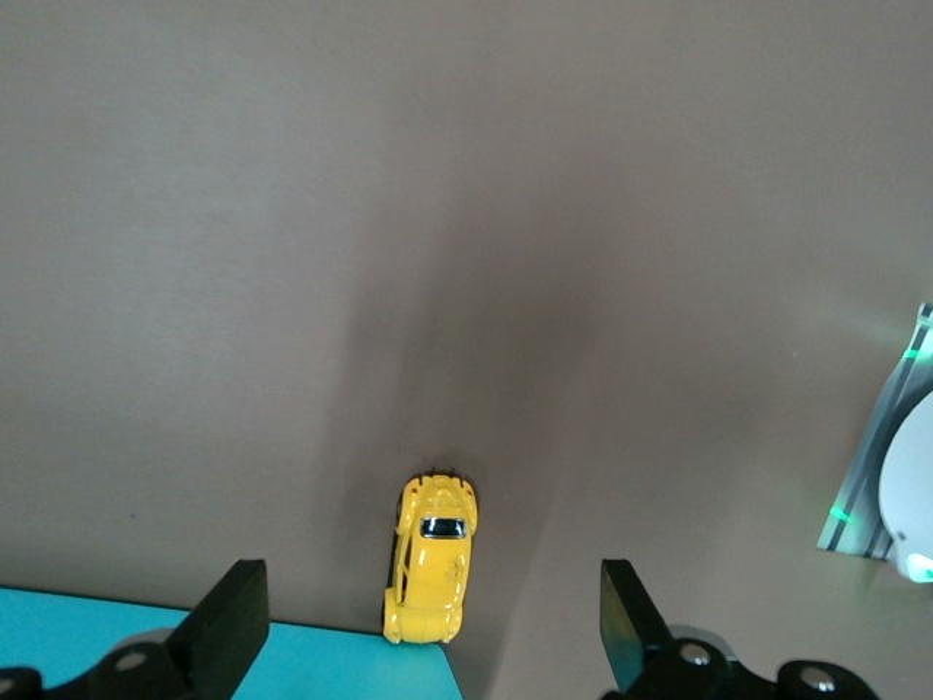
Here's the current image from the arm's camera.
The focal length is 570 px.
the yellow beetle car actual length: 10.2 centimeters.
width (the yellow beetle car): 4.4 centimeters.
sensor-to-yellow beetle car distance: 31.1 centimeters.
